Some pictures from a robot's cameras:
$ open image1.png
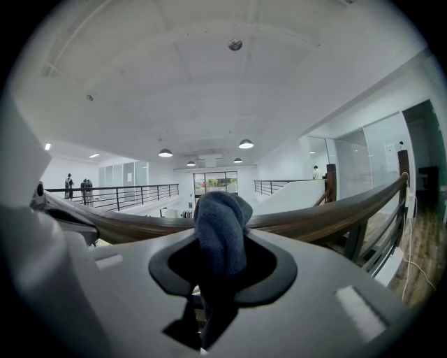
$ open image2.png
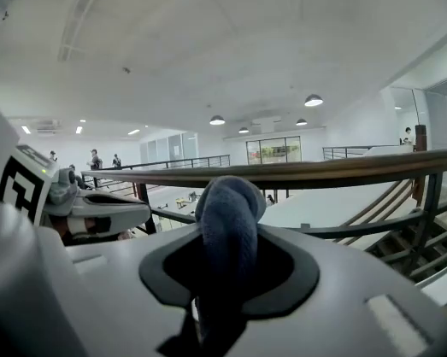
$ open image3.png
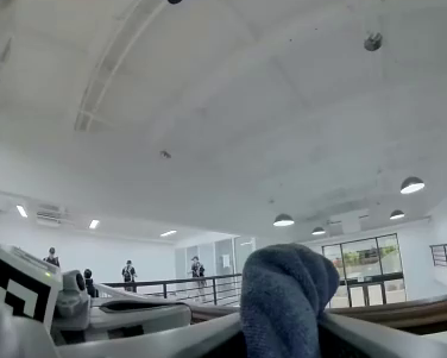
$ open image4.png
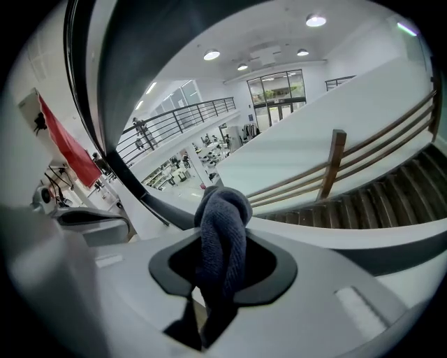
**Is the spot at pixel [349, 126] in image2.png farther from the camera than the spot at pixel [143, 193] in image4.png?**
yes

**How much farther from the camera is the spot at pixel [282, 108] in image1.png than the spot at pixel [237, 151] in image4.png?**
3.0 ft

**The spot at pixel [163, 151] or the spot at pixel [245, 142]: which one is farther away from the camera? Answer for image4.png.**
the spot at pixel [245, 142]

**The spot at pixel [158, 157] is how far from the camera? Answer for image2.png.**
about 23.7 ft

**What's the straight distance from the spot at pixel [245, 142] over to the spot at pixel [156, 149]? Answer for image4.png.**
about 21.9 ft

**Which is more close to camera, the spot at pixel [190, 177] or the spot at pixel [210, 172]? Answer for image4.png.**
the spot at pixel [210, 172]

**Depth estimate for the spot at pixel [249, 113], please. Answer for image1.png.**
about 11.5 ft

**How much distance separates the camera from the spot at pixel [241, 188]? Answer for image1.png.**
about 26.1 ft

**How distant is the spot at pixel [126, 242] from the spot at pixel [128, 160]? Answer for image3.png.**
about 17.2 ft

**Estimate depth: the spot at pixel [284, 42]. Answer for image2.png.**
about 5.8 ft

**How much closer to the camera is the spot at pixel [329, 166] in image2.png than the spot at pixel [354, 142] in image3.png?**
9.7 ft

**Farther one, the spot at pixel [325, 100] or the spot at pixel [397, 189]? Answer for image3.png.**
the spot at pixel [397, 189]

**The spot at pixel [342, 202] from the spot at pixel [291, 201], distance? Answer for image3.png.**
about 6.9 ft

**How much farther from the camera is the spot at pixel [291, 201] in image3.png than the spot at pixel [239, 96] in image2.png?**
4.1 ft

